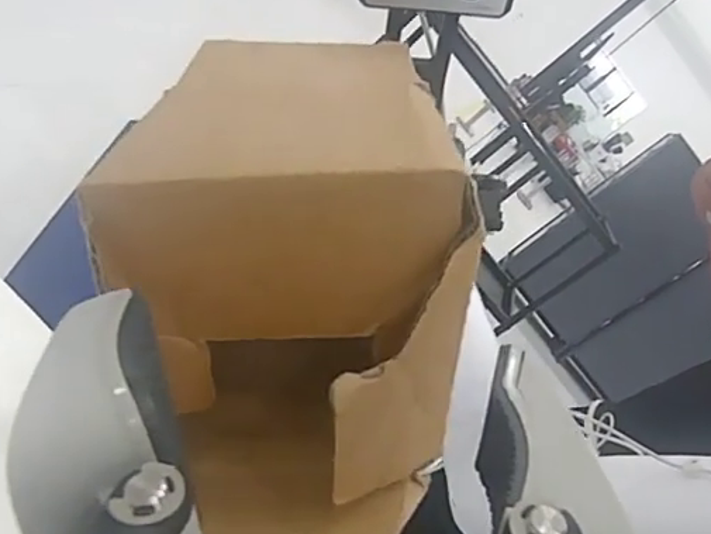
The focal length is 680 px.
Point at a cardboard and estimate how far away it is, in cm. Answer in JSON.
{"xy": [290, 209], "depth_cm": 13.3}
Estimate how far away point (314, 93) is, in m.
0.167
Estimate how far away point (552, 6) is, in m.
6.223
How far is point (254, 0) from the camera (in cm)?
443.8
